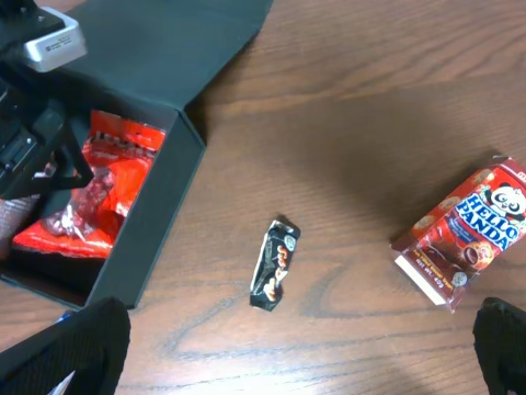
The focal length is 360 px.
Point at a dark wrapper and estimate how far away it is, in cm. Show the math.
Position in the image: (283, 235)
Opposite edges: (261, 307), (285, 224)
Span in pixels = √((285 - 261)² + (307 - 224)²) = 86 px
Actual span ≈ 8.0 cm
Distance = focal length · actual span / span in pixels = 360 · 8.0 / 86 = 33.5 cm
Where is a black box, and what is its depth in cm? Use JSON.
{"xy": [163, 44], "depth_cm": 35.5}
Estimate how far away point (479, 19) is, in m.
0.43
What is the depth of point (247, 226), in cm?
36.2
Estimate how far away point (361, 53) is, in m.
0.41
